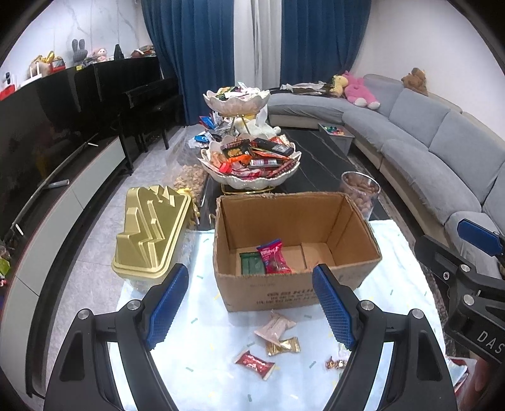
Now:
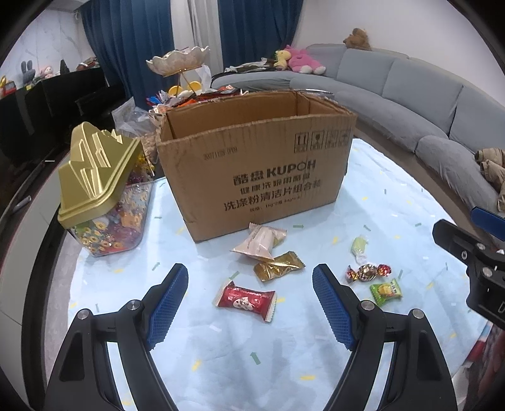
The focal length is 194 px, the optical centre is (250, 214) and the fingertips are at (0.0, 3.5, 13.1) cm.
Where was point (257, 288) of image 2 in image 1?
[264, 357]
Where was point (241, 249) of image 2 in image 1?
[260, 333]
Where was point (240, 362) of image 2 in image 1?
[239, 399]
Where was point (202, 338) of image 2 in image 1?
[219, 379]
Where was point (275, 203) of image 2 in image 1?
[294, 302]
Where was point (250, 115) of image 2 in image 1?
[296, 213]
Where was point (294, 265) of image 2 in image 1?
[293, 348]
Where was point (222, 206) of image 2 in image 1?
[254, 302]
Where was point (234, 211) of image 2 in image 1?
[262, 304]
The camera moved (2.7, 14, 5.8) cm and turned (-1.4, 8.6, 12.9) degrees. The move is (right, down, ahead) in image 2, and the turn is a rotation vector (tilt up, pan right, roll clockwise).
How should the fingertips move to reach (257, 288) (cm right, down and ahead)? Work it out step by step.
In image 1: (264, 357)
Lens distortion: too large to triangulate
Depth by eye ≈ 21.2 cm
Right of the camera ≈ 0.9 cm
Down from the camera ≈ 8.4 cm
Offset = (right, down, depth) - fingertips = (0.9, 8.4, 21.2) - (0.0, 3.5, 13.1) = (0.9, 4.9, 8.1) cm
Between the fingers? no
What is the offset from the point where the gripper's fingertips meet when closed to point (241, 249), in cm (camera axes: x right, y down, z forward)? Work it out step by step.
In image 1: (260, 333)
Lens distortion: too large to triangulate
Depth by eye ≈ 21.9 cm
Right of the camera = (x - centre x) × depth / focal length = (241 - 250) × 21.9 / 194 = -1.0 cm
Down from the camera = (y - centre y) × depth / focal length = (249 - 214) × 21.9 / 194 = 4.0 cm
Offset = (right, down, depth) - fingertips = (-1.0, 4.0, 21.9) - (0.0, 3.5, 13.1) = (-1.0, 0.5, 8.8) cm
Between the fingers? no
